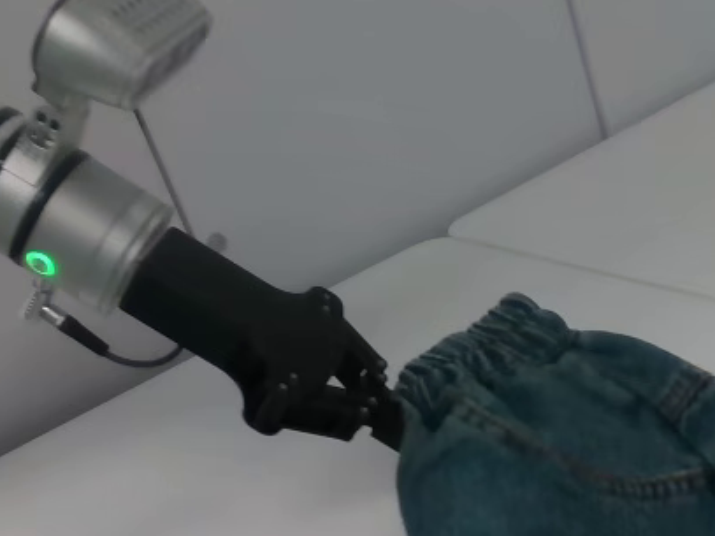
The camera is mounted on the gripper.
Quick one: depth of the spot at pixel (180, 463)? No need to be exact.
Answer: 27 inches
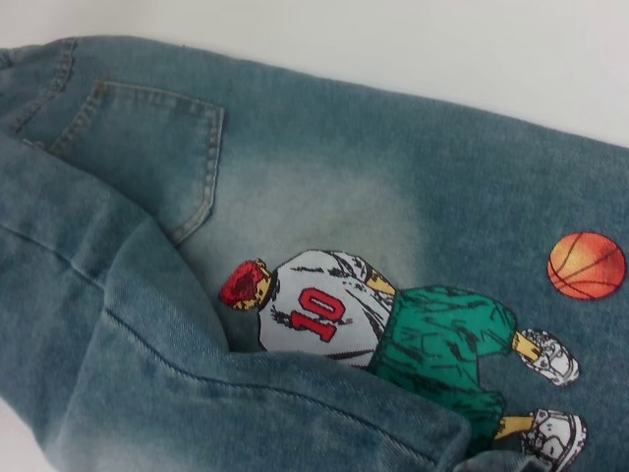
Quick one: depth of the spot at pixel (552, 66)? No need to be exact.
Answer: 11 inches
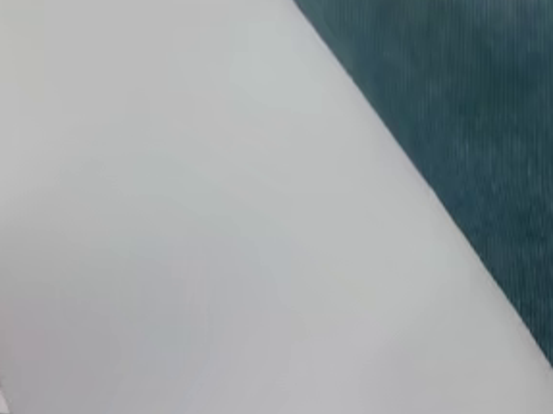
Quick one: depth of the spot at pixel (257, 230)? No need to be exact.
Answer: 11 inches
